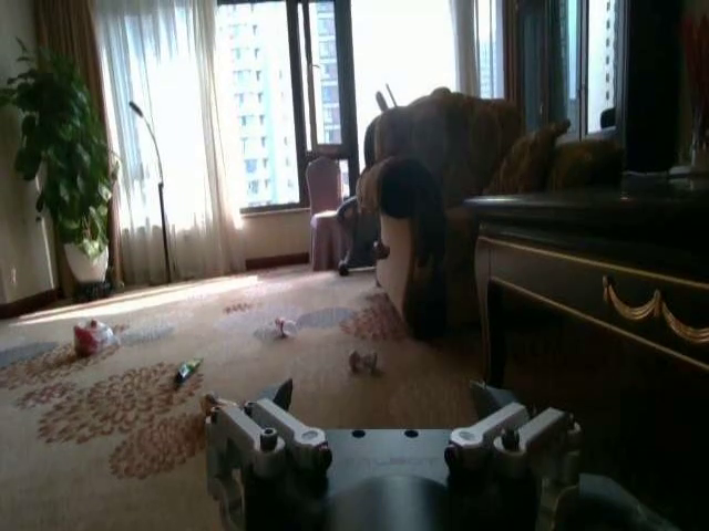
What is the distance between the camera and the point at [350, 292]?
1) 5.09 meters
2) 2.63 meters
2
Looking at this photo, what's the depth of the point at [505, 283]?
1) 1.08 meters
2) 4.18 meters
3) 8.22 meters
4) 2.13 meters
1
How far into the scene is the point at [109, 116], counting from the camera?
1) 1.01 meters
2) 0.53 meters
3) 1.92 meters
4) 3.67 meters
4
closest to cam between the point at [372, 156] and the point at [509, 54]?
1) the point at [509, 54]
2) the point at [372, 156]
2
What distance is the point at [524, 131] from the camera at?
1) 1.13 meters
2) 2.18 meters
2
